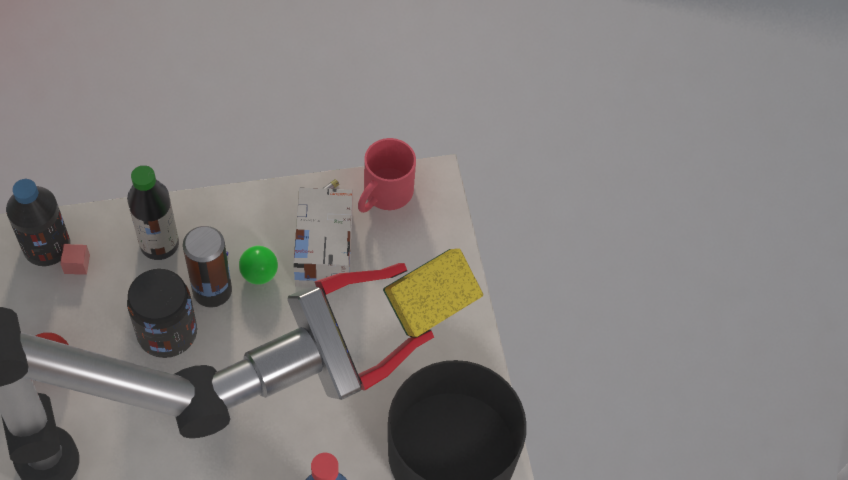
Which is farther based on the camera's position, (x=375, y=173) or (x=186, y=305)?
(x=375, y=173)

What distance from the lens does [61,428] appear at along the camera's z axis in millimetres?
1685

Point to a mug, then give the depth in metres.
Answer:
(388,175), 1.928 metres

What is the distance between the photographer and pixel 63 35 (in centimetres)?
310.0

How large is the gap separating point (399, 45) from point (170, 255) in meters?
1.40

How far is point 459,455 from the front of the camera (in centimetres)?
172.2

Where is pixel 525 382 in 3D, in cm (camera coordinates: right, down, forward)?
(20.5, 28.7, 272.2)

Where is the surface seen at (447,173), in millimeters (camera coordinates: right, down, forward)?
(34, -96, 1939)

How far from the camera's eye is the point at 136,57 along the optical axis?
3.08 meters

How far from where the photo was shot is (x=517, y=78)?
310.2cm

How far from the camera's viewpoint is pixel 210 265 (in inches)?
67.39

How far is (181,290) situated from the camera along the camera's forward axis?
5.579 ft

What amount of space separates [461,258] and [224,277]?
326 mm

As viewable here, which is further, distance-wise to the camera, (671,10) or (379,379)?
(671,10)

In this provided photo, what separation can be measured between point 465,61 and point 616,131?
38.5 centimetres

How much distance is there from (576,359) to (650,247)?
0.32 m

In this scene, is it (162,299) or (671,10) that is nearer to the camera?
(162,299)

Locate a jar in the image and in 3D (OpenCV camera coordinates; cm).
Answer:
(162,313), at (-32.6, 9.2, 168.3)

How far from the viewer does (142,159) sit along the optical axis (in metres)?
2.94
